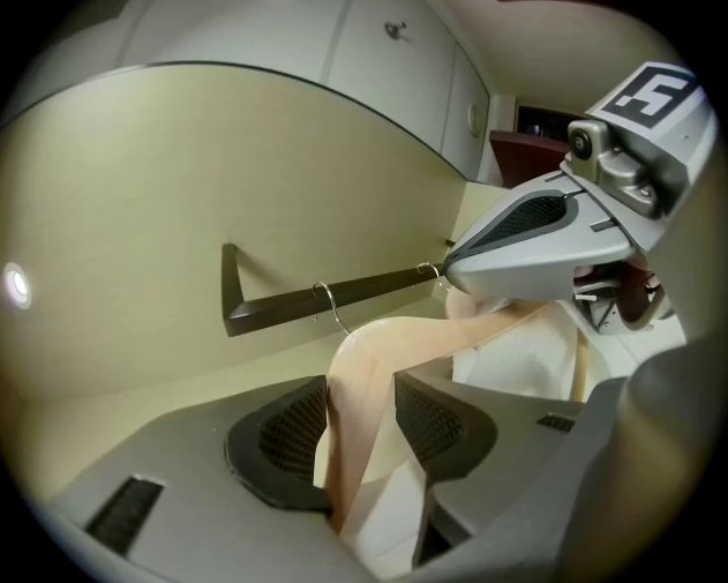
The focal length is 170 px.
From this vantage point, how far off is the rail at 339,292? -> 18.5 centimetres
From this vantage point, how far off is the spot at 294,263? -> 34.7 centimetres
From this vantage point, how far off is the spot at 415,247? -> 59.4 centimetres
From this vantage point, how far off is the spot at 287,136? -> 22.0 centimetres
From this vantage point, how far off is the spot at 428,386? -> 7.4 centimetres
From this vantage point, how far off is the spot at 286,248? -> 32.1 centimetres
